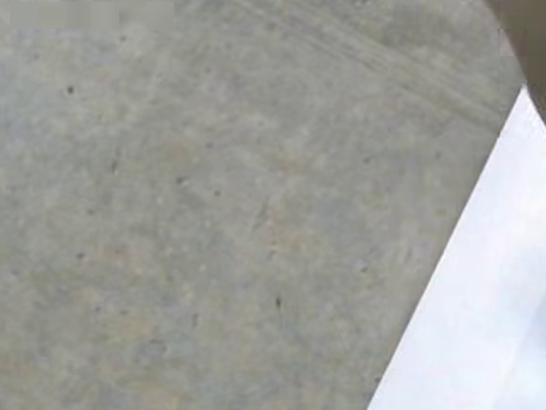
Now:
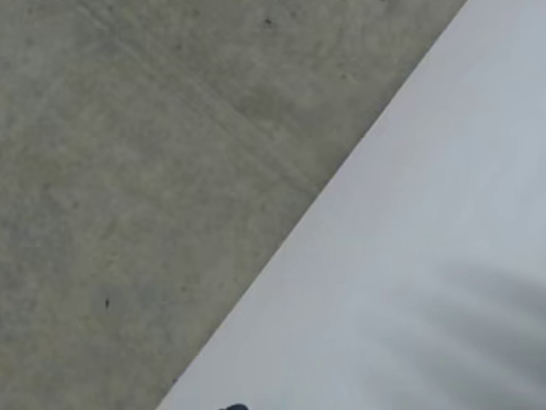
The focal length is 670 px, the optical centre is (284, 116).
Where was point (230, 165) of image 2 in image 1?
[387, 111]
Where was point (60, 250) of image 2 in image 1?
[211, 250]
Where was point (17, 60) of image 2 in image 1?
[115, 40]
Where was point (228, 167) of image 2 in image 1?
[386, 113]
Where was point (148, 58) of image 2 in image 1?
[262, 4]
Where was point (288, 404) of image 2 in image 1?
out of view
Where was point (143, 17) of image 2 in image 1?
out of view
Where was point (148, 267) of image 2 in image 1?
[317, 251]
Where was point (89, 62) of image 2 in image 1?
[195, 24]
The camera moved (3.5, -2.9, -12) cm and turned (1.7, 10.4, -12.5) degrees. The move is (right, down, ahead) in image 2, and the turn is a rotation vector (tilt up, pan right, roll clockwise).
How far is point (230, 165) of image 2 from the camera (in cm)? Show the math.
Match in image 1: (387, 111)
Lens distortion: small
Corrected for the turn = (387, 111) rotated by (-1.7, -10.4, 12.5) degrees = (262, 140)
Shift in x = 262 − 230 = 32 px
Pixels from centre = 262 − 284 = -22 px
Depth = (focal length × move right − pixels from centre × move ahead) ÷ shift = (670 × 3.5 − (-22) × (-12)) ÷ 32 = (2345 − 264) ÷ 32 = 2081 ÷ 32 = 65.0 cm
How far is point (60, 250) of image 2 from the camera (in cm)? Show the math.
Match in image 1: (211, 250)
Lens distortion: small
Corrected for the turn = (211, 250) rotated by (-1.7, -10.4, 12.5) degrees = (53, 243)
Shift in x = 53 − 60 = -7 px, too small to triangulate
Depth by eye ≈ 61.3 cm
